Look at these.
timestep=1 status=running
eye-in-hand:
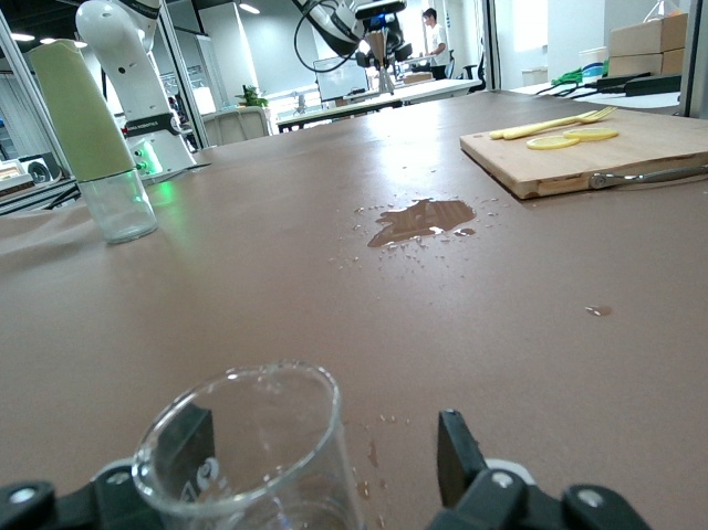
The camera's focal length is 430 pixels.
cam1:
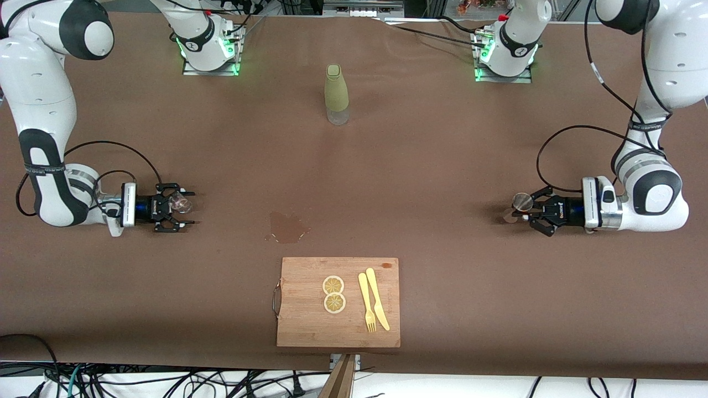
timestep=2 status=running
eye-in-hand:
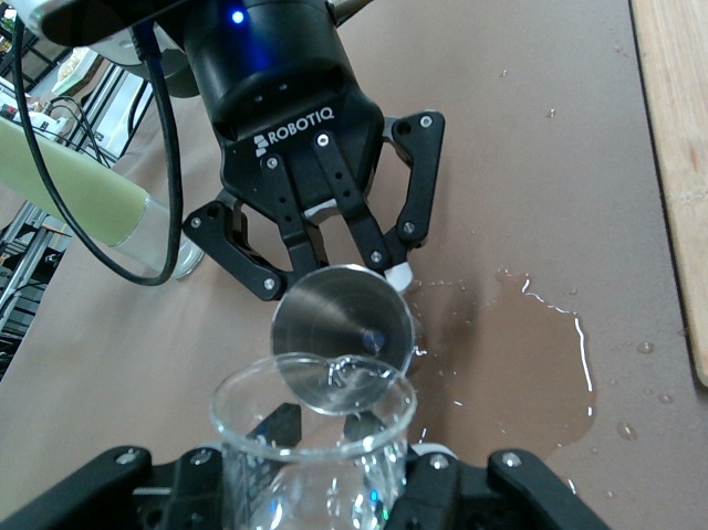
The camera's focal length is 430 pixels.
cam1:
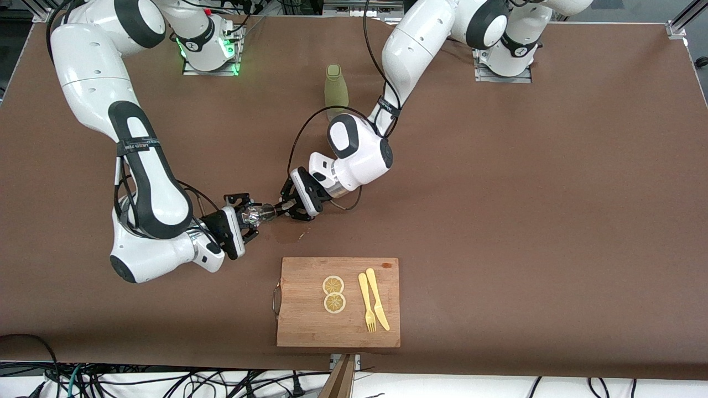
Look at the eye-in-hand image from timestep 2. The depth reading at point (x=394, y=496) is 96 mm.
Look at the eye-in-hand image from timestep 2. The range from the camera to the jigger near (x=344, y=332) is 177 mm.
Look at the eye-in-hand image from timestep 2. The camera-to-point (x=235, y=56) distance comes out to 199 mm.
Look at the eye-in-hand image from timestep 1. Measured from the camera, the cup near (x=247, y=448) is 141 mm away.
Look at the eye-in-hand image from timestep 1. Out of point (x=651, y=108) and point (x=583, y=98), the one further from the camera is point (x=583, y=98).
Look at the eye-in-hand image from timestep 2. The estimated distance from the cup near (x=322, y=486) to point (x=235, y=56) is 187 mm.
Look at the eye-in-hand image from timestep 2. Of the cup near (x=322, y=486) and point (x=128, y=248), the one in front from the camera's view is the cup near (x=322, y=486).
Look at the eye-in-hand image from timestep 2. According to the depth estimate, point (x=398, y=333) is 166 mm from the camera.
